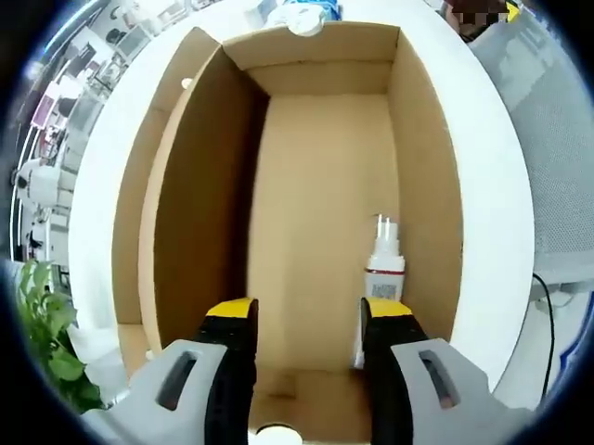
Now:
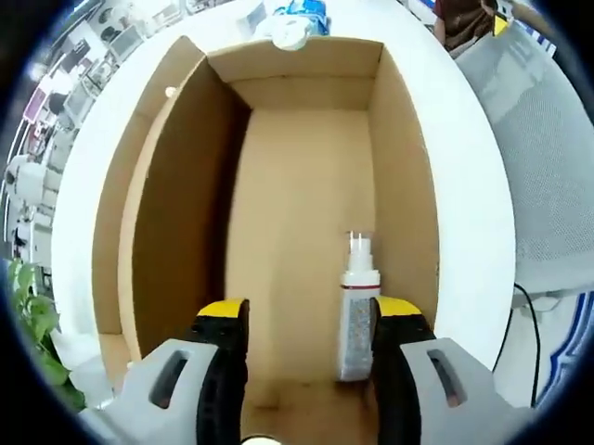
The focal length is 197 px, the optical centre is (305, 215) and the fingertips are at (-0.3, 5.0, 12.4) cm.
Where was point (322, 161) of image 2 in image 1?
[343, 147]
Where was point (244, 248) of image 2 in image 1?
[266, 239]
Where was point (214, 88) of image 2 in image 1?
[231, 77]
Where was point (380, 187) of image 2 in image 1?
[402, 172]
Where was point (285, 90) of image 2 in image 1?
[303, 76]
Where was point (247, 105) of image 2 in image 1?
[265, 92]
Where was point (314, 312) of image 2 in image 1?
[333, 301]
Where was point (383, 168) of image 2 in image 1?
[406, 152]
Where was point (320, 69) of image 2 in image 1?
[338, 54]
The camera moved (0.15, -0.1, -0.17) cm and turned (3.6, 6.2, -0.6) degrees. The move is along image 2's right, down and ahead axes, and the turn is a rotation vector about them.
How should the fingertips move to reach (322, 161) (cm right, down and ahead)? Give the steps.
Match in image 1: (343, 147)
Lens distortion: small
With the camera's turn undone = (343, 147) rotated by (-3.6, -6.2, 0.6) degrees = (321, 162)
Parallax in x = 321 - 322 = -1 px, too small to triangulate
Depth ≈ 17.4 cm
Right of the camera = (x - centre x) * depth / focal length = (322 - 305) * 17.4 / 197 = 1.5 cm
Down from the camera = (y - centre y) * depth / focal length = (161 - 215) * 17.4 / 197 = -4.8 cm
Offset = (right, down, depth) - fingertips = (1.5, -4.8, 17.4) - (-0.3, 5.0, 12.4) = (1.8, -9.8, 5.0) cm
Would the fingertips close on that exact spot? no
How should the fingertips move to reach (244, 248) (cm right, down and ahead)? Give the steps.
Match in image 1: (266, 239)
Lens distortion: small
With the camera's turn undone = (266, 239) rotated by (-3.6, -6.2, 0.6) degrees = (242, 252)
Parallax in y = 252 - 248 = 4 px, too small to triangulate
Depth ≈ 16.3 cm
Right of the camera ≈ -5.2 cm
Down from the camera ≈ 2.9 cm
Offset = (right, down, depth) - fingertips = (-5.2, 2.9, 16.3) - (-0.3, 5.0, 12.4) = (-4.9, -2.1, 3.9) cm
Would the fingertips close on that exact spot? no
